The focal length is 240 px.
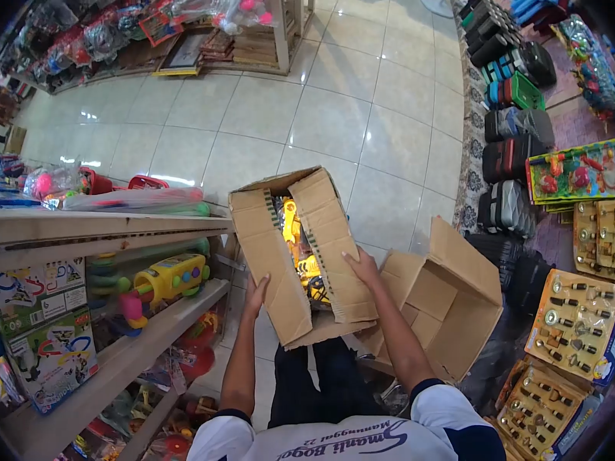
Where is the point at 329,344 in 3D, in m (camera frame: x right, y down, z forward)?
(0.082, 0.406, 0.773)

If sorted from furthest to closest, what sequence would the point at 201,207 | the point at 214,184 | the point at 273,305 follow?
the point at 214,184
the point at 201,207
the point at 273,305

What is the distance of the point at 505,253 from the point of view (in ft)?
2.497

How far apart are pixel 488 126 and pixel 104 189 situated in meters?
2.446

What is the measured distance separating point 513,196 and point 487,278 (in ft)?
1.782

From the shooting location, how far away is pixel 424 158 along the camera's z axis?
1.242 m

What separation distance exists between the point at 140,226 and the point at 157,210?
0.379m

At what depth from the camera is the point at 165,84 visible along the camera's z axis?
1.170 m

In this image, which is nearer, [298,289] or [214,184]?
[298,289]

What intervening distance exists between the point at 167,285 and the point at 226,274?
21.80 inches

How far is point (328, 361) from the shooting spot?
73.7 centimetres

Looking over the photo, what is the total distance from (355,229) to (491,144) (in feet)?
3.400

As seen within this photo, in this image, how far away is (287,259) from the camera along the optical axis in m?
0.706

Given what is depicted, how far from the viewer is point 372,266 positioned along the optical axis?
61.8 centimetres

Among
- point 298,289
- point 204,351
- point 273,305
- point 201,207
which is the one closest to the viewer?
point 273,305

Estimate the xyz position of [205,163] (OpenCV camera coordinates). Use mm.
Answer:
(-573, -380, 1212)

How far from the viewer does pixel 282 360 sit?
2.539 feet

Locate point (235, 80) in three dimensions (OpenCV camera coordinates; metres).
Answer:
(-0.433, -0.919, 1.185)

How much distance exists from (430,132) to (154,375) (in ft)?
6.082

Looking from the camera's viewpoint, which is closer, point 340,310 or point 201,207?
point 340,310

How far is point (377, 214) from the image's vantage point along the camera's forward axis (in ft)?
4.069

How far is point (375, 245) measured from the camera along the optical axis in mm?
1229
